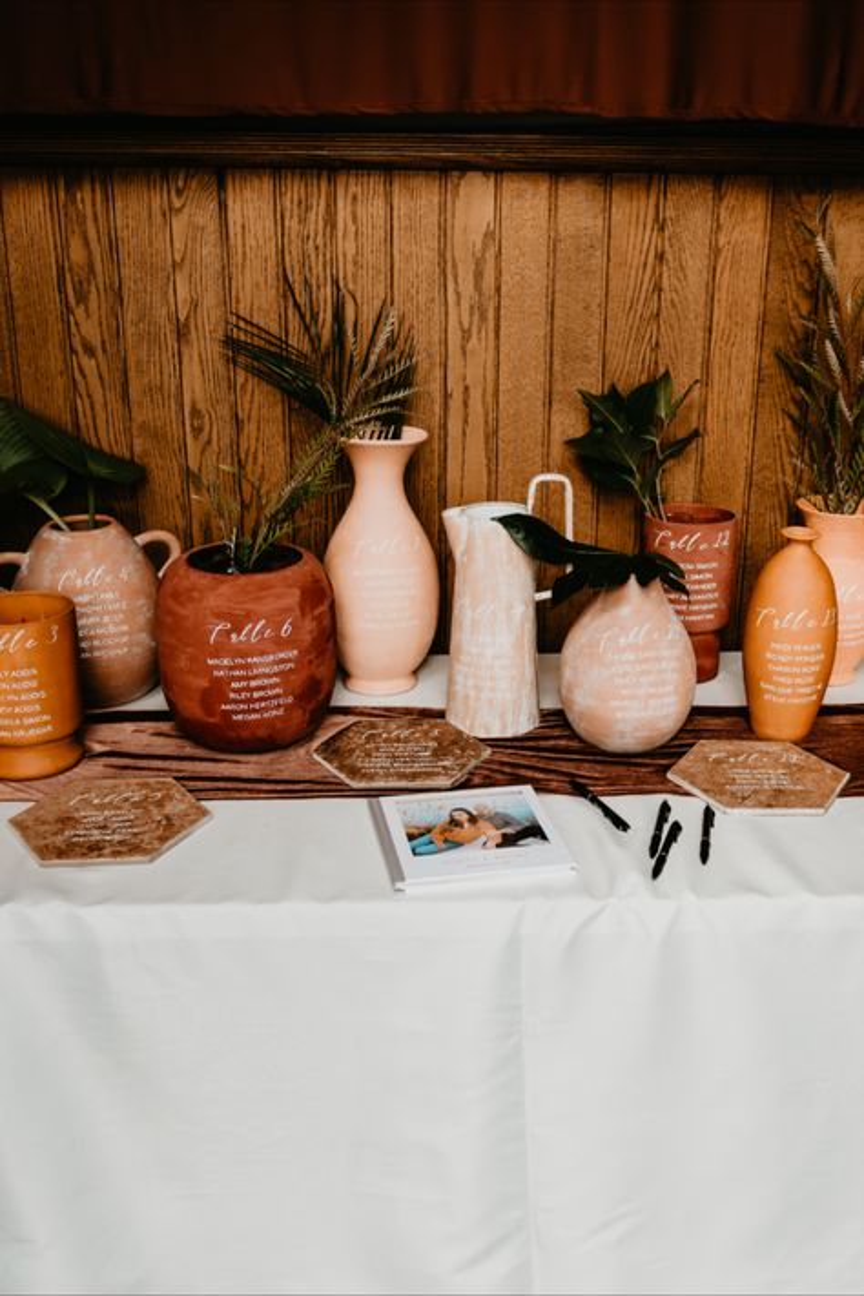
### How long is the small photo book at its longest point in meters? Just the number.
0.21

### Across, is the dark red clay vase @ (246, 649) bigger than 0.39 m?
nope

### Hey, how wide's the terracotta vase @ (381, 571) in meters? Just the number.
0.15

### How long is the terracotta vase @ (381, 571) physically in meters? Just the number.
0.34

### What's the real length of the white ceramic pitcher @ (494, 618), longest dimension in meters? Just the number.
0.31

